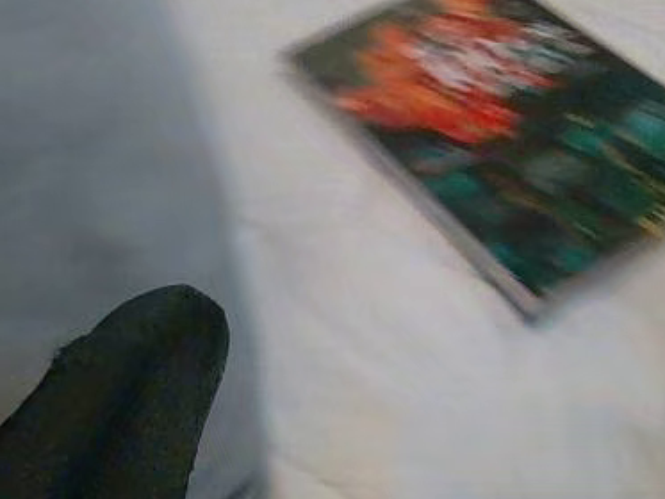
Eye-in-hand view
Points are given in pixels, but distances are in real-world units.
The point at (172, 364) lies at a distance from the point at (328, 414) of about 0.205 m.
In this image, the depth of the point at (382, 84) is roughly 0.379 m.
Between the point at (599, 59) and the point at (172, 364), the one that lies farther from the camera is the point at (599, 59).
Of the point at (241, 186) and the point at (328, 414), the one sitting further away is the point at (241, 186).
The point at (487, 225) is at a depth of 0.322 m.
